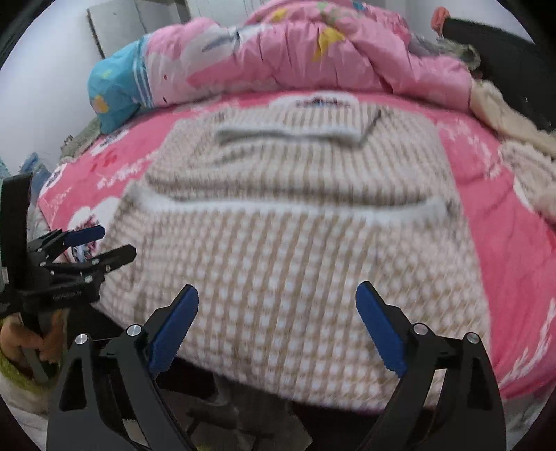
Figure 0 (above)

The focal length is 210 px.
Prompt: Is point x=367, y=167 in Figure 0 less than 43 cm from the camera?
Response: yes

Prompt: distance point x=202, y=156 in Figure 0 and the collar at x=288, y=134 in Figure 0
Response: approximately 11.9 cm

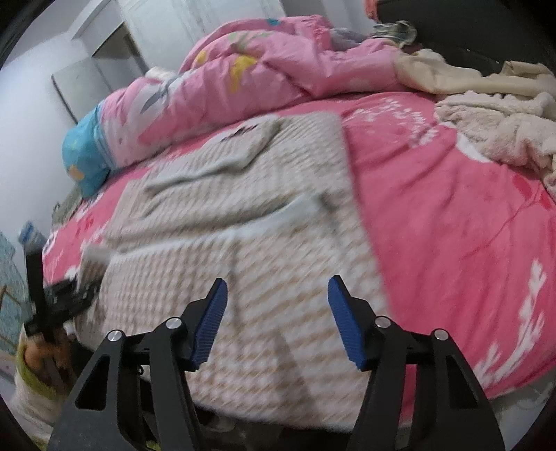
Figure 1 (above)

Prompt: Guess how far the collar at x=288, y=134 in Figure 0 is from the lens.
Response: approximately 24.5 cm

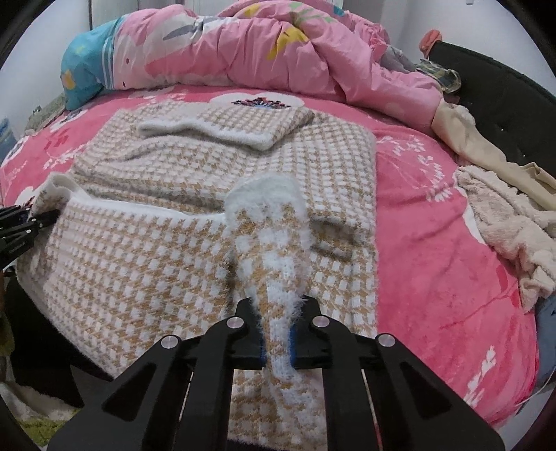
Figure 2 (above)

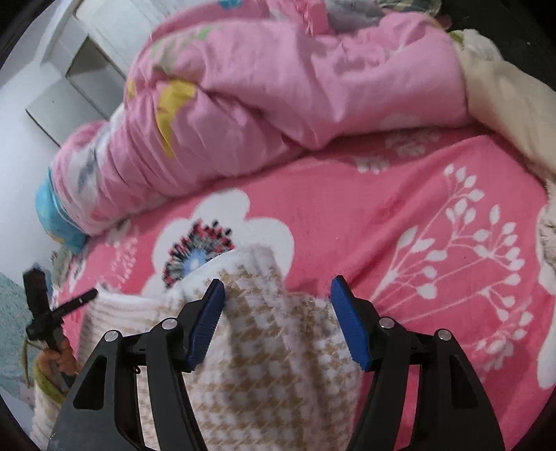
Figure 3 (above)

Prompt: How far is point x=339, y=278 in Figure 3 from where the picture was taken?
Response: approximately 11.3 cm

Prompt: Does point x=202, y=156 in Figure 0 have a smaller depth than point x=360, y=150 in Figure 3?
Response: no

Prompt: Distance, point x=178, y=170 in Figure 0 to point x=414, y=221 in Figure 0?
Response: approximately 27.5 cm

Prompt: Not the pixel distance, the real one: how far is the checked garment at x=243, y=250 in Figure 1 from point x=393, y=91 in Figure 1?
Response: approximately 47.7 cm

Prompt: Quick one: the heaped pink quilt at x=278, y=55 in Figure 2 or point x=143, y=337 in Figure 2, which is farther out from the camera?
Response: the heaped pink quilt at x=278, y=55 in Figure 2

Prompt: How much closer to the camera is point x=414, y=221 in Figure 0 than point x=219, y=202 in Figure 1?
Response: 5.9 cm

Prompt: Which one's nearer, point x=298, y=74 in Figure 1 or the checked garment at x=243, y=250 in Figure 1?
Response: the checked garment at x=243, y=250 in Figure 1

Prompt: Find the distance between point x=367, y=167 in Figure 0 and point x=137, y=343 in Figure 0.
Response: approximately 23.6 cm

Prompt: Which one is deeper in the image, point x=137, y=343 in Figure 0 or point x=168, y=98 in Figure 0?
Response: point x=168, y=98 in Figure 0

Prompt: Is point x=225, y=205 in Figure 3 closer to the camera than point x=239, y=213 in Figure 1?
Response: no

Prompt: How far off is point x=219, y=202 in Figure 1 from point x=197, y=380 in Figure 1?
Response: approximately 17.7 cm

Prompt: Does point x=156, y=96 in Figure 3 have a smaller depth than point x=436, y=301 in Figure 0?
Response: no

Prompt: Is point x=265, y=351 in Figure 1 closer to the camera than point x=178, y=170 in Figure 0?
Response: yes

